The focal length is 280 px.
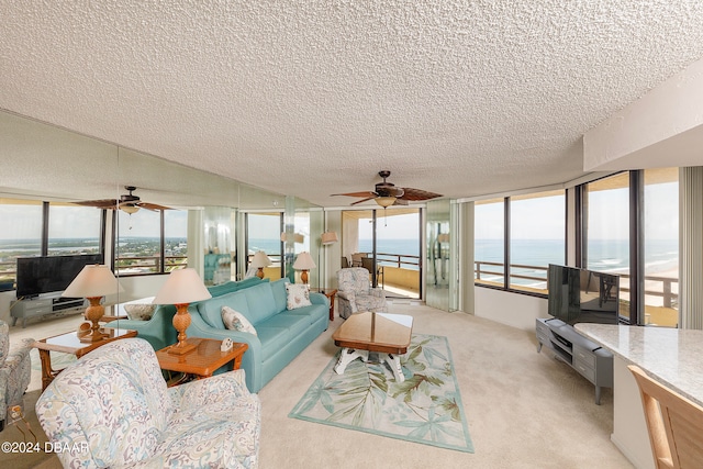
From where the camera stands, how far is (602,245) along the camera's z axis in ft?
11.4

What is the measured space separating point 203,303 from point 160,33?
2.50 m

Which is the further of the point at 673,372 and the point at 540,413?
the point at 540,413

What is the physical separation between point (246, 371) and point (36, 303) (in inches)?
64.0

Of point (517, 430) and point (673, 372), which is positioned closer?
point (673, 372)

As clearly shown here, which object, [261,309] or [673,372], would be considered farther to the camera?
[261,309]

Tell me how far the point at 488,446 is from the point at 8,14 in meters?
3.37

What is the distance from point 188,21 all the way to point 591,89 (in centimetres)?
197

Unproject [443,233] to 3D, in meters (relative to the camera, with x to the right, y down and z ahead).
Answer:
(1.98, -0.02, 5.95)

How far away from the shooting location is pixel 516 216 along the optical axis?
200 inches

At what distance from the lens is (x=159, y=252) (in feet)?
9.94

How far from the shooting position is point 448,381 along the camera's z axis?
2902 millimetres

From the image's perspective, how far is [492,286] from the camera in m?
5.35

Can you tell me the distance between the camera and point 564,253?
437cm

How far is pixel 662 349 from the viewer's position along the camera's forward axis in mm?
1666

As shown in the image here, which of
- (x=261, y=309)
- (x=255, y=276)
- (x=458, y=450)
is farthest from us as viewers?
(x=255, y=276)

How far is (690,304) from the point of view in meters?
2.19

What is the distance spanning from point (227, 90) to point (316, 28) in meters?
0.72

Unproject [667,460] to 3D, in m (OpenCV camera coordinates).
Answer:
(1.22, 0.88, 1.07)

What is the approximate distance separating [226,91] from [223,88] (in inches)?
1.4

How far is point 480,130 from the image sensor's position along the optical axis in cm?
209

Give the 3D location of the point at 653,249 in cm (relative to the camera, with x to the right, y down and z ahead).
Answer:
(298, 15, 272)

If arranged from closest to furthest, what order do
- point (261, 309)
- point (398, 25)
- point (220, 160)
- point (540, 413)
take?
point (398, 25), point (540, 413), point (220, 160), point (261, 309)
